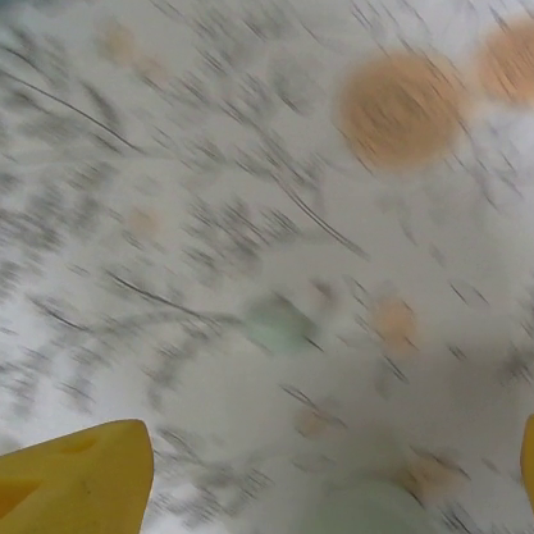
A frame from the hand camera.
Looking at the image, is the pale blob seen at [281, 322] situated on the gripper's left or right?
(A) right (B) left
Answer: B
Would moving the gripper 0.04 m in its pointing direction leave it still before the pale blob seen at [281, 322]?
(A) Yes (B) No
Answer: A
